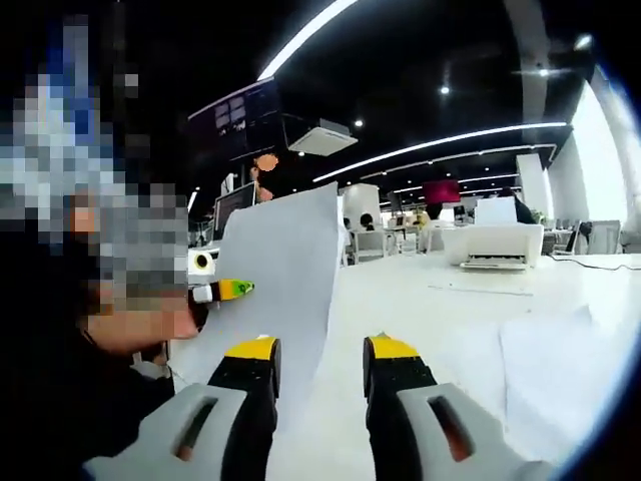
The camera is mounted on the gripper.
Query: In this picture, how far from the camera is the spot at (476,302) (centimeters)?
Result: The spot at (476,302) sits about 33.8 cm away.
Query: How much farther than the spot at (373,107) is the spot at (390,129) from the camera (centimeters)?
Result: Close to 64.6 cm.
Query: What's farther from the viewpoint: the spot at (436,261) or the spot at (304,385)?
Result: My answer is the spot at (436,261).
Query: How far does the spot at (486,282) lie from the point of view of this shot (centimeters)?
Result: Somewhere near 43.6 cm.
